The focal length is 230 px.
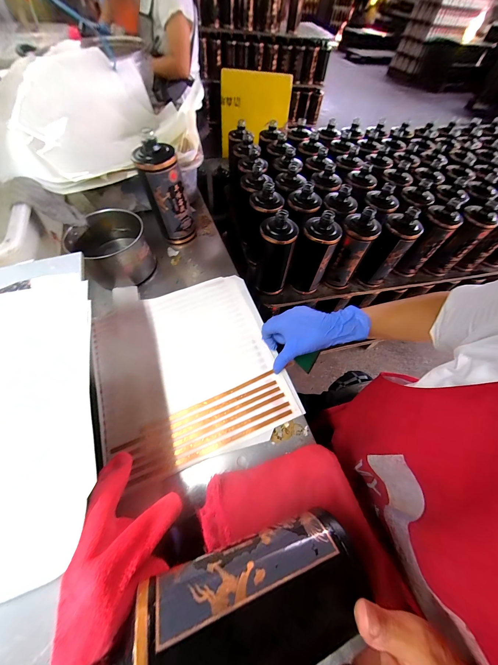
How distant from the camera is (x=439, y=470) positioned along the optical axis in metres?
0.206

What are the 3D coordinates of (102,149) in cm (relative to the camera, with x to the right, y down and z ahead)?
(-34.6, -43.3, 54.2)

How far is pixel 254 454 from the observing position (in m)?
0.323

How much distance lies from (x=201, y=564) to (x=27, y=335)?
31.3 cm

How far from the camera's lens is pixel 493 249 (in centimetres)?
62.9

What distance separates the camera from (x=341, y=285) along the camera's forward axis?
0.598 metres

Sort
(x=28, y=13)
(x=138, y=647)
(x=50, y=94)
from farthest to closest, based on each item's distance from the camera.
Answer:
(x=28, y=13)
(x=50, y=94)
(x=138, y=647)

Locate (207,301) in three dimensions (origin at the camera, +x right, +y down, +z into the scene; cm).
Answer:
(-8.0, -6.0, 44.2)

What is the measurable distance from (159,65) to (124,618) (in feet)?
6.866

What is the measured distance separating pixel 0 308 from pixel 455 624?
570 millimetres

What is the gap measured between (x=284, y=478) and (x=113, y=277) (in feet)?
1.501

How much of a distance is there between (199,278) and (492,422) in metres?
0.458

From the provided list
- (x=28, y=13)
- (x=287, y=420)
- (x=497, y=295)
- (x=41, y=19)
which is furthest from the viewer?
(x=28, y=13)

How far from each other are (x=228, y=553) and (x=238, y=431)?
0.499 feet

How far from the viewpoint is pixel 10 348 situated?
273mm

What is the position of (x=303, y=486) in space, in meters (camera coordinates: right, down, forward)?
(0.061, 0.172, 0.254)

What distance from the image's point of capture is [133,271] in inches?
17.78

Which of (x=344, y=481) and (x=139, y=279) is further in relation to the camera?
(x=139, y=279)

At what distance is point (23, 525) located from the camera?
191mm

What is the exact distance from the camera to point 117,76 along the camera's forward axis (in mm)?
636

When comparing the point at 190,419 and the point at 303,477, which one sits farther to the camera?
the point at 190,419

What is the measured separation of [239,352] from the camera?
0.400 m

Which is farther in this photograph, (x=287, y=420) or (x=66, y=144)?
(x=66, y=144)
